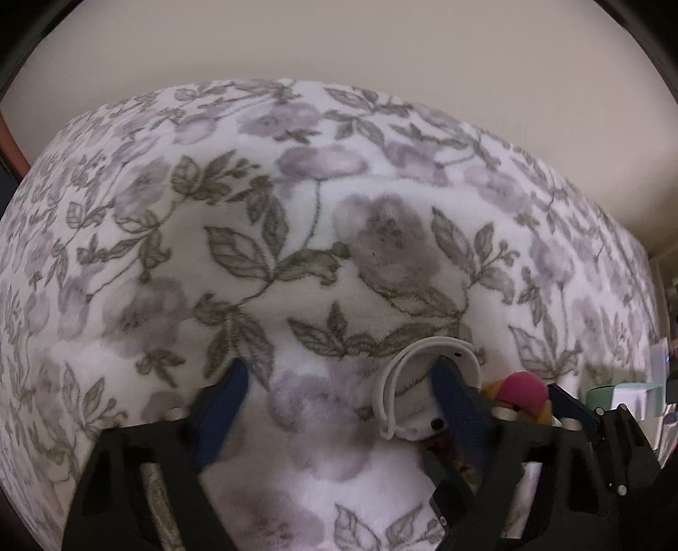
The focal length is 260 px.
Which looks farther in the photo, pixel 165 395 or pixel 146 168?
pixel 146 168

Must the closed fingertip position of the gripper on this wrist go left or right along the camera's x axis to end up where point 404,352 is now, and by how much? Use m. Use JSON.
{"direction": "right", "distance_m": 0.031}

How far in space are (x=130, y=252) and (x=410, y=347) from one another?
0.19 meters

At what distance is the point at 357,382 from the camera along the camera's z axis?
0.13 metres

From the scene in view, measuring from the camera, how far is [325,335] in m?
0.13

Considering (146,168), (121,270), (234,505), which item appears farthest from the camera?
(146,168)

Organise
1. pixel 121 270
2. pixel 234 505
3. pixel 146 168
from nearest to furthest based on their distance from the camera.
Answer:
pixel 234 505, pixel 121 270, pixel 146 168

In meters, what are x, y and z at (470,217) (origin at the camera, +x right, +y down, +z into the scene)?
(0.097, -0.054, 0.169)

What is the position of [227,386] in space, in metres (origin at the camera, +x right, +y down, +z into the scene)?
(-0.044, 0.038, 0.092)

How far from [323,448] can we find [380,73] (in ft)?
1.09

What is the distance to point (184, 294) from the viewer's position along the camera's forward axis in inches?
5.27

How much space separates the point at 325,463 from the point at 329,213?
0.14m

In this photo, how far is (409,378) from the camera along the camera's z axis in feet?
0.42

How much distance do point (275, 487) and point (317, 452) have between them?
0.102 ft

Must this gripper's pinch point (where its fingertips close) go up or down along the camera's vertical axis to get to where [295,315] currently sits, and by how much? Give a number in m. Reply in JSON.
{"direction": "up", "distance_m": 0.022}

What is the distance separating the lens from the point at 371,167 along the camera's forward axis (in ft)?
0.58

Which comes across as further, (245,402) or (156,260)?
(156,260)

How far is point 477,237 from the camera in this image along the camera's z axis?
0.16m

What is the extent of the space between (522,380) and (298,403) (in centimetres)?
11.7

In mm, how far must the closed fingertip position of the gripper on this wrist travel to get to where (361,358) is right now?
12

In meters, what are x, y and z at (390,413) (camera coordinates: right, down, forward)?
(0.023, 0.053, 0.104)

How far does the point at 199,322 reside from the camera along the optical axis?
129 millimetres

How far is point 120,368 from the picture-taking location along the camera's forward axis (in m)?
0.11

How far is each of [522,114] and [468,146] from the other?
106 mm

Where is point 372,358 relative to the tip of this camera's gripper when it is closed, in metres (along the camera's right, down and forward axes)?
(0.018, 0.000, 0.001)

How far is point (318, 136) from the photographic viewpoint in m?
0.18
